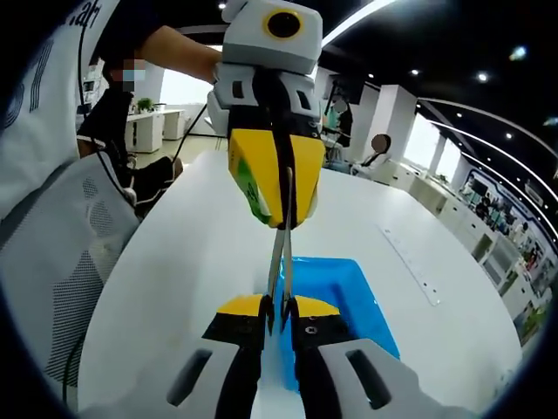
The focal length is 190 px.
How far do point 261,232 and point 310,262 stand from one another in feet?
0.454

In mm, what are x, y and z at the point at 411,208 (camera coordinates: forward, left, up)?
(740, -635, 25)

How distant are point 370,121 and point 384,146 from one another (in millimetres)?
2737

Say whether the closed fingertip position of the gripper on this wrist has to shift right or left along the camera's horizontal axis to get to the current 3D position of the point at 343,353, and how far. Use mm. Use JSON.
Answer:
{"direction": "right", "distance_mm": 19}

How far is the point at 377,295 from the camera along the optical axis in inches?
10.49

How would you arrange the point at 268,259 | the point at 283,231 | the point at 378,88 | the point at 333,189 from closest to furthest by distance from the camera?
1. the point at 283,231
2. the point at 268,259
3. the point at 333,189
4. the point at 378,88

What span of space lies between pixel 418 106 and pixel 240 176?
18.377 ft

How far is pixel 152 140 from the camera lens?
98.40 inches

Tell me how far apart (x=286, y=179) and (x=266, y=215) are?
2.2 cm

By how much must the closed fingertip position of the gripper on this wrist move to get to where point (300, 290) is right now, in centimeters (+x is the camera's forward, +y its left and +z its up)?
(12.5, -2.4, -5.0)

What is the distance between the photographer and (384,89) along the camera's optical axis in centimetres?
313.9

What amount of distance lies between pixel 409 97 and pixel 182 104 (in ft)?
17.650

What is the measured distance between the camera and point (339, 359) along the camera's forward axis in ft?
0.155

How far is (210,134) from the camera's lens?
12.892 ft

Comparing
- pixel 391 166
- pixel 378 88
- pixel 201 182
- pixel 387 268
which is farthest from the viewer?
pixel 378 88

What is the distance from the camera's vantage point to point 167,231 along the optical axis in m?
0.284

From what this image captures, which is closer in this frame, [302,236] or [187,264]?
[187,264]

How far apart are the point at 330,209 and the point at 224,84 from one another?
45.1cm

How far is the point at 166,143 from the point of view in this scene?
319.1 cm

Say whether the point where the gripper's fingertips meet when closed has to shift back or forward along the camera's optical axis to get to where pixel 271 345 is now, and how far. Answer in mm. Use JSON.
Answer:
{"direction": "forward", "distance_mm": 47}

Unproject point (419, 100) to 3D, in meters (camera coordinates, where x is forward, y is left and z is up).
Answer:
(3.036, -3.554, 2.883)

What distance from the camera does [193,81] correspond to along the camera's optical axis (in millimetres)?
3167

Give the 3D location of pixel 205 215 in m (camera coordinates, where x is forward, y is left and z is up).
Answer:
(0.354, 0.155, -0.004)

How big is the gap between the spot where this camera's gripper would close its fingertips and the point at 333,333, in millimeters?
64

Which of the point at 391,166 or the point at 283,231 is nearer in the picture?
the point at 283,231

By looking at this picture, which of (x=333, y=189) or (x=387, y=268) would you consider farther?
(x=333, y=189)

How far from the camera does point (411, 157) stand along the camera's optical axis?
12.643 feet
